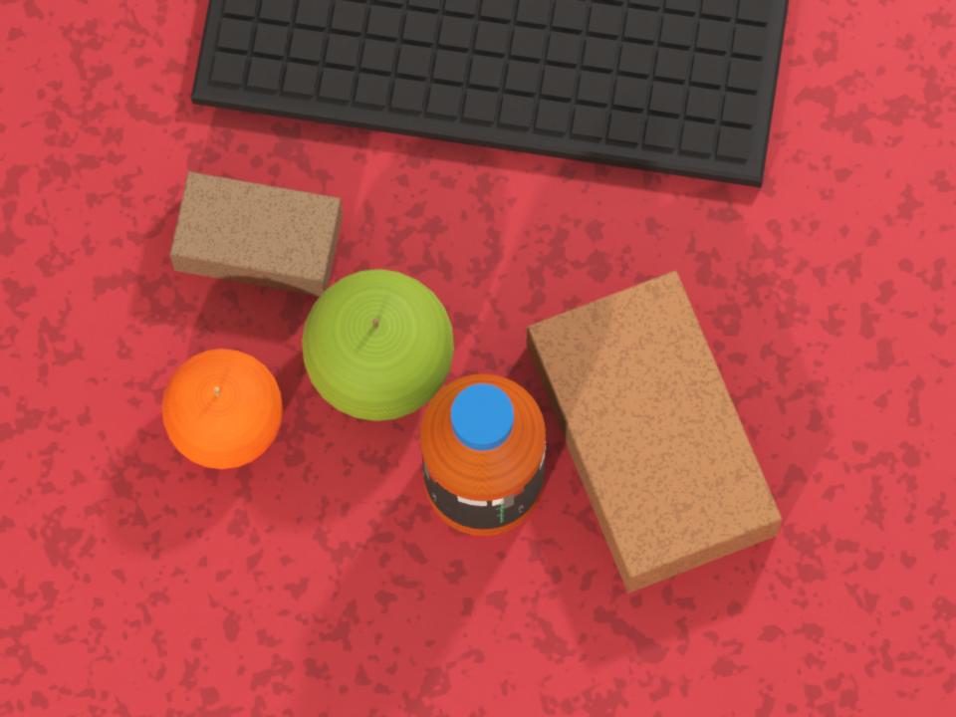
is the surface at <730, 582> further away than 0.8m from cam
Yes or no? -> Yes
Depth reading at the bottle located at <483, 454> in m? -> Roughly 1.86m
Guess how far the box located at <652, 431> is from the lens. [m] -> Roughly 1.94m
Between the bottle located at <483, 454> and the box located at <652, 431>, what's the distance in m? -> Roughly 0.11m
I'm wondering how far the surface at <589, 145> is from the surface at <727, 121>. [m] -> Roughly 0.07m
how far is the surface at <603, 105> from the surface at <746, 139> in real life
[m] -> Roughly 0.08m
What distance separates the surface at <948, 408> from the camera in m? -> Roughly 1.98m
